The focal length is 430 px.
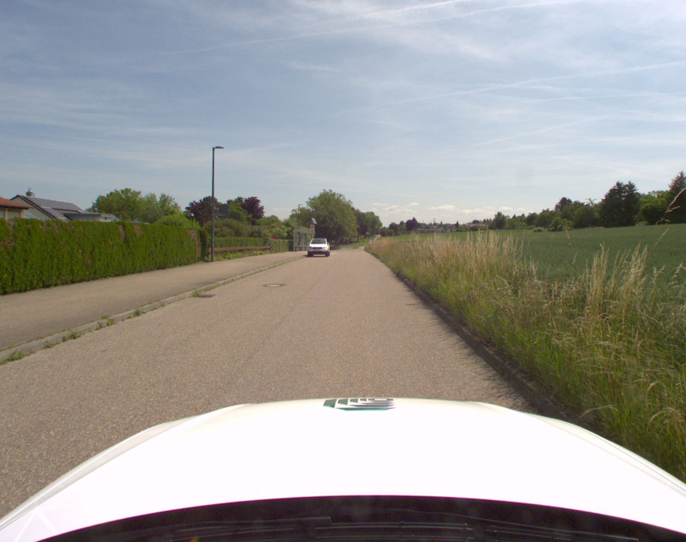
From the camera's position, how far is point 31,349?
6.00 metres

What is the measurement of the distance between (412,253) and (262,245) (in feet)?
77.8

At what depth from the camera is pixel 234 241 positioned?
93.3 feet

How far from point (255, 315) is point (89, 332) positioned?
279cm

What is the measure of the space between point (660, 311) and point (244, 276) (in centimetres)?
1491

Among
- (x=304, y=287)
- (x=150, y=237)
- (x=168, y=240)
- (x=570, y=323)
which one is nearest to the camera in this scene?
(x=570, y=323)

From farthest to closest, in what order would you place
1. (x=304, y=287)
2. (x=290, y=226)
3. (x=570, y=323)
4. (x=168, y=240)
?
(x=290, y=226) → (x=168, y=240) → (x=304, y=287) → (x=570, y=323)

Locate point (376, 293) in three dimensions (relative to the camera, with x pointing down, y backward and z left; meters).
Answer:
(0.58, -11.60, -0.91)

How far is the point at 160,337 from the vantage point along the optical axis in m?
6.86

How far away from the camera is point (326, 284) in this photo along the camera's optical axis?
1431 centimetres

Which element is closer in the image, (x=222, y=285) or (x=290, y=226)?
(x=222, y=285)

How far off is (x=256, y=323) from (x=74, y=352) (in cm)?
279

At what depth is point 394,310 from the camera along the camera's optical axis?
8983mm

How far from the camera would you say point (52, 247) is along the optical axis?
37.4 ft

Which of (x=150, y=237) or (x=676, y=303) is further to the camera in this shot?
(x=150, y=237)

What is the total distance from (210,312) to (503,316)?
608 cm

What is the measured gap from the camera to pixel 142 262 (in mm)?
16009

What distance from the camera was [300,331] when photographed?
726 cm

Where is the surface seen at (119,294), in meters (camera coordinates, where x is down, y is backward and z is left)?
(0.54, -10.90, 5.58)

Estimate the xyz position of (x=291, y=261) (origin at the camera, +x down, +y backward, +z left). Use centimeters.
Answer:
(-65, -2839, 342)

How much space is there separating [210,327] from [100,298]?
4.18 m

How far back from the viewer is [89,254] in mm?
12952
